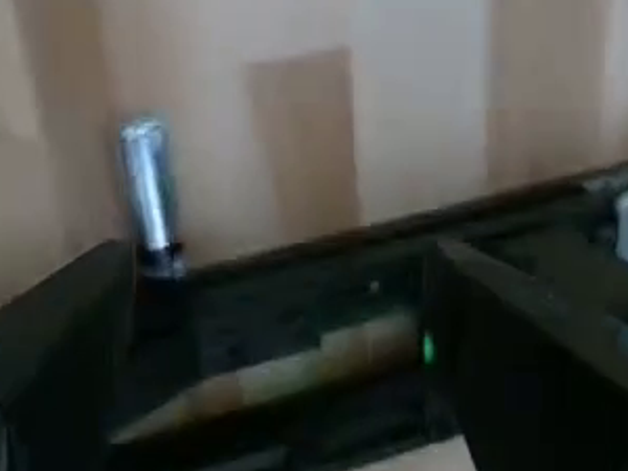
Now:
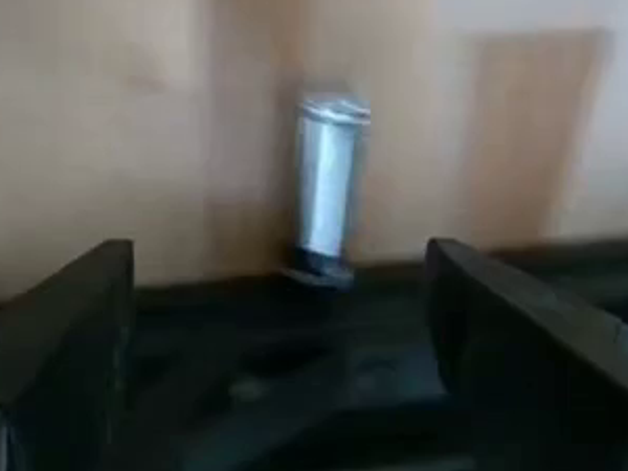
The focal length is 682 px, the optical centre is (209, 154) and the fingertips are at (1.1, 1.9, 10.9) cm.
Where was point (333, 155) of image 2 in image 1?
[152, 168]
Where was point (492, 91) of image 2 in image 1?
[272, 102]
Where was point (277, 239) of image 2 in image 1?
[130, 249]
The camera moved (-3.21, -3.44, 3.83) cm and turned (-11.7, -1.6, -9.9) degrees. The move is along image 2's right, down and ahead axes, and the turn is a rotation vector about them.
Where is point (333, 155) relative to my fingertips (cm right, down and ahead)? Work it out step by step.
Match in image 1: (152, 168)
Lens distortion: small
Without the rotation = (152, 168) rotated by (11.7, 1.6, 9.9) degrees = (181, 19)
Disparity in x = 181 - 333 = -152 px
Pixels from centre = 181 - 209 = -28 px
Depth = (focal length · move right - pixels from centre · move ahead) / disparity = (682 · (-3.21) - (-28) · 3.83) / (-152) = (-2189.22 - (-107.24)) / (-152) = -2081.98 / (-152) = 13.7 cm
Right of the camera = (x - centre x) · depth / focal length = (333 - 209) · 13.7 / 682 = 2.5 cm
Down from the camera = (y - centre y) · depth / focal length = (155 - 154) · 13.7 / 682 = 0.0 cm
Offset = (right, down, depth) - fingertips = (2.5, 0.0, 13.7) - (1.1, 1.9, 10.9) = (1.4, -1.9, 2.8) cm
Between the fingers? no
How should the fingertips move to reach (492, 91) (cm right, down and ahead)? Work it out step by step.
Match in image 1: (272, 102)
Lens distortion: small
Without the rotation = (272, 102) rotated by (11.7, 1.6, 9.9) degrees = (315, -28)
Disparity in x = 315 - 492 = -177 px
Pixels from centre = 315 - 209 = 106 px
Depth = (focal length · move right - pixels from centre · move ahead) / disparity = (682 · (-3.21) - 106 · 3.83) / (-177) = (-2189.22 - 405.98) / (-177) = -2595.2 / (-177) = 14.7 cm
Right of the camera = (x - centre x) · depth / focal length = (492 - 209) · 14.7 / 682 = 6.1 cm
Down from the camera = (y - centre y) · depth / focal length = (91 - 154) · 14.7 / 682 = -1.4 cm
Offset = (right, down, depth) - fingertips = (6.1, -1.4, 14.7) - (1.1, 1.9, 10.9) = (5.0, -3.3, 3.8) cm
Between the fingers? no
